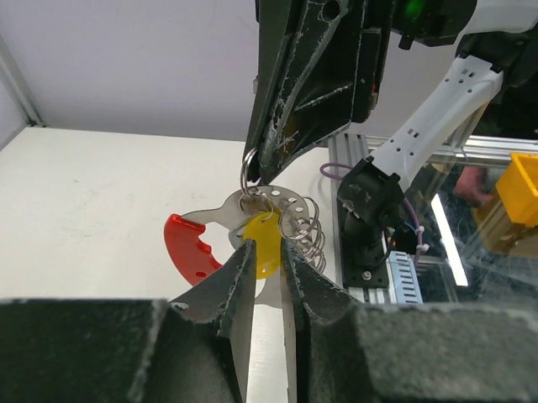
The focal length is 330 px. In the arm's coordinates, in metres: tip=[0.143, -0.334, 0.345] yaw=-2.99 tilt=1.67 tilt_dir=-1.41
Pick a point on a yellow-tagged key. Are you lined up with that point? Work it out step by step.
Yellow-tagged key: at (262, 228)
Where the gripper would land if it went straight down: (269, 263)
Error right in the image ≈ -0.003 m
Error up in the image ≈ 0.012 m
Image right, in the arm's axes = (cos(yaw), sin(yaw)) = (cos(-2.99), sin(-2.99)) = (-0.989, -0.151)
Image up, in the arm's axes = (-sin(yaw), cos(yaw)) = (0.151, -0.989)
Move = error right × image right + error up × image up = -0.003 × (-0.989, -0.151) + 0.012 × (0.151, -0.989) = (0.005, -0.011) m
New position = tip + move = (0.143, -0.334) + (0.005, -0.011) = (0.148, -0.345) m
Distance to move = √(0.005² + (-0.011)²) = 0.012 m
Lined up (within 0.02 m)? 0.012 < 0.02, so yes
